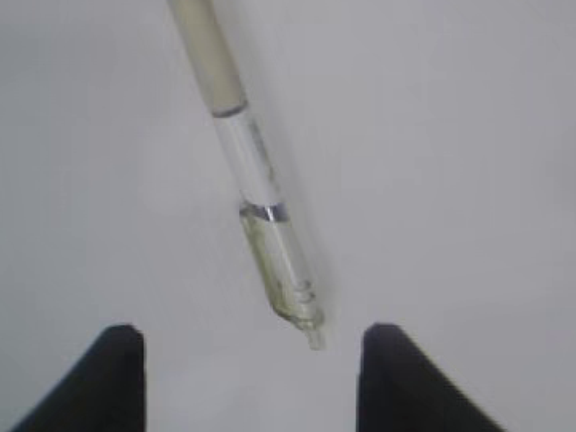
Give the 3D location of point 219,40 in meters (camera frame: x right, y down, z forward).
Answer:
(-0.019, -0.050, 0.219)

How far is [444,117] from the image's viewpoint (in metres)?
0.261

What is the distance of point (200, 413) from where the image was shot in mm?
283

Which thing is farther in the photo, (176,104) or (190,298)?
(190,298)

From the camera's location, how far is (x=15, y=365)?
25.3 cm

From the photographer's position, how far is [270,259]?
255 millimetres

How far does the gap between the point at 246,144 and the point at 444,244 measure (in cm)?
8.9

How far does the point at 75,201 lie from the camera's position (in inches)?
9.25

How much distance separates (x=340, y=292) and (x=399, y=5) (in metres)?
0.100

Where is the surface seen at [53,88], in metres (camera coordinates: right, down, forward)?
(-0.067, -0.036, 0.219)

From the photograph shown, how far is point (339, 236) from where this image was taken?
0.269 meters

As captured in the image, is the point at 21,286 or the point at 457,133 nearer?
the point at 21,286

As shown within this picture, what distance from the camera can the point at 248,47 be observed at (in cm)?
23.1

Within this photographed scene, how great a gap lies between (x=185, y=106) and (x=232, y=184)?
0.100ft

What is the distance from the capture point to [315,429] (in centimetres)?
30.2

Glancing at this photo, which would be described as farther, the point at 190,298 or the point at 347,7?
the point at 190,298

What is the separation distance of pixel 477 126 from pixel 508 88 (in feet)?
0.051
